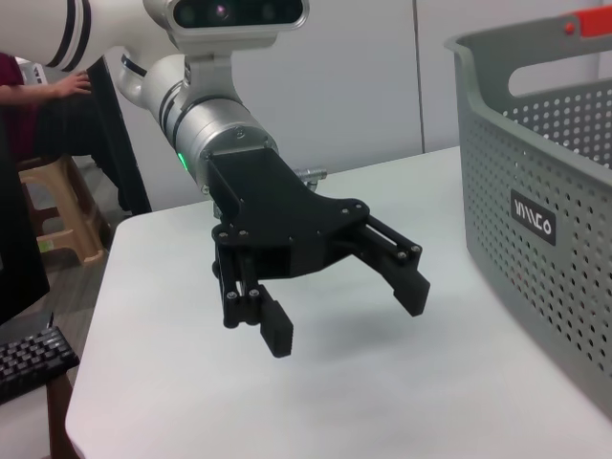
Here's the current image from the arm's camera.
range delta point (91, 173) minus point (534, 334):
3.14 m.
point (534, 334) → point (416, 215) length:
0.24 m.
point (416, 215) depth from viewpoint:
0.64 m.
